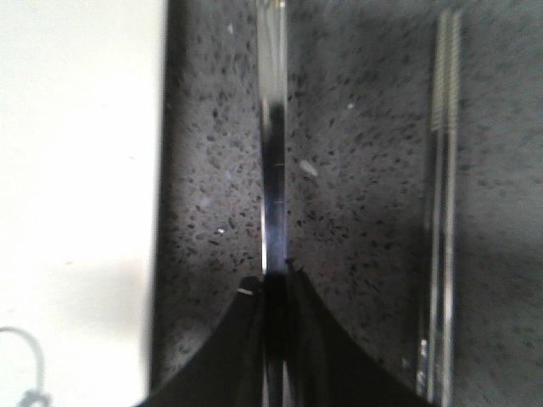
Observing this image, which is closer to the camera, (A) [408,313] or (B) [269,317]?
(B) [269,317]

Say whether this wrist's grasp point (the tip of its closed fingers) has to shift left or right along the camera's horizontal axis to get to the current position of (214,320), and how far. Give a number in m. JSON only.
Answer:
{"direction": "left", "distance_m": 0.022}

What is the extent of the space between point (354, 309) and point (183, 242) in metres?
0.064

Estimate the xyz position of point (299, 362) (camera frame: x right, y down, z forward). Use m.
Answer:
(0.005, 0.029, 0.073)

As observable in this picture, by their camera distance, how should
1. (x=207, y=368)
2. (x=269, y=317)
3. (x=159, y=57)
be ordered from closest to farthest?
(x=207, y=368) < (x=269, y=317) < (x=159, y=57)

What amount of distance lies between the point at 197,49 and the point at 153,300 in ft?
0.286

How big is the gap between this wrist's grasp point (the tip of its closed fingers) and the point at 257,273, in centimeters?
3.1

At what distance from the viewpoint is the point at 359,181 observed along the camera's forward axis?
5.76 inches

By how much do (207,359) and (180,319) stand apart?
7.5cm

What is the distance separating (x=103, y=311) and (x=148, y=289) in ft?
0.055

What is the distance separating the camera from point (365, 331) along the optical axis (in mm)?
148

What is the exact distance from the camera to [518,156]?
0.148m

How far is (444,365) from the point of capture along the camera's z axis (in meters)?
0.149

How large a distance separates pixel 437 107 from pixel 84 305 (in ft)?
0.455

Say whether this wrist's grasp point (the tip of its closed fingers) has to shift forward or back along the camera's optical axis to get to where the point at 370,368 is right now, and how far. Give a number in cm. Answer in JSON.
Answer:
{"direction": "back", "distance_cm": 4.6}

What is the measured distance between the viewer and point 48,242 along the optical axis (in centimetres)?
14.2

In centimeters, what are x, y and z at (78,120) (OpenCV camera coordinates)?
(-6.3, -2.4, 14.0)

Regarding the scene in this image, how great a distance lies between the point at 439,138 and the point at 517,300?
6.4cm

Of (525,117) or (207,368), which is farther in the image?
(525,117)

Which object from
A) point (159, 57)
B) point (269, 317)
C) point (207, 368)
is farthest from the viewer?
point (159, 57)

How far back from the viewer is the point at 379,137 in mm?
146

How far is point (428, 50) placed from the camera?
0.476ft

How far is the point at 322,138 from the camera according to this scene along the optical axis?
0.145 metres

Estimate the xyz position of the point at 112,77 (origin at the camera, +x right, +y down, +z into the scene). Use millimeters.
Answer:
(-52, -39, 140)

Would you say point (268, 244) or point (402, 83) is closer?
point (268, 244)

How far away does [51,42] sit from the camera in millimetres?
138

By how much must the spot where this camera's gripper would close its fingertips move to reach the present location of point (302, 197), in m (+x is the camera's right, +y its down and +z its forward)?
(0.009, -0.031, 0.029)
